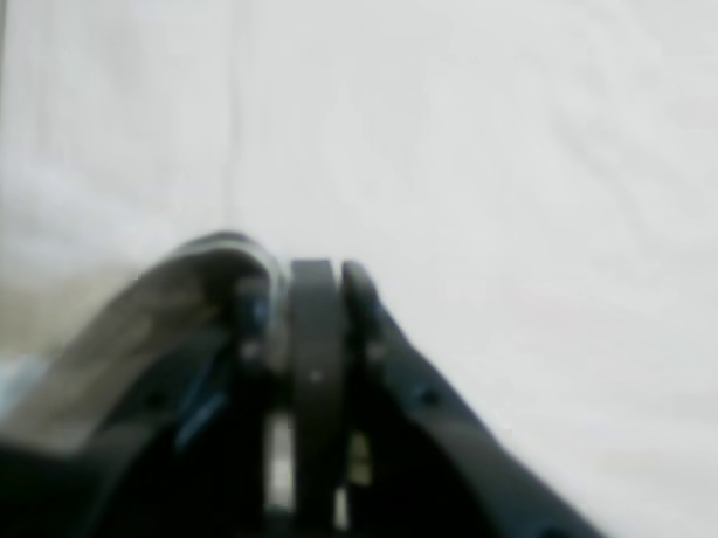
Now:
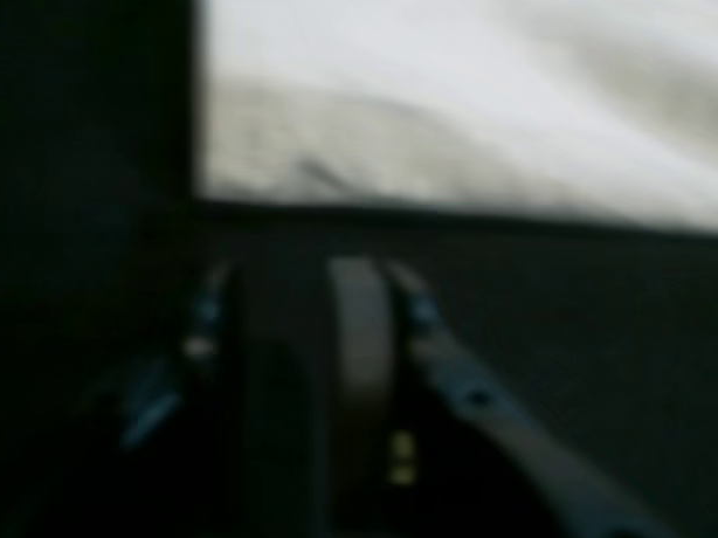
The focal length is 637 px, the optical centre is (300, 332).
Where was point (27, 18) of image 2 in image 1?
out of view
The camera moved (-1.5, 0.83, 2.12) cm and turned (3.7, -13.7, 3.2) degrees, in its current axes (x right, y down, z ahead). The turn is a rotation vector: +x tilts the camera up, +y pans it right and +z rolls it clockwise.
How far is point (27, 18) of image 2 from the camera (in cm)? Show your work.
In image 1: out of view, so can't triangulate
Depth ≈ 15.7 cm
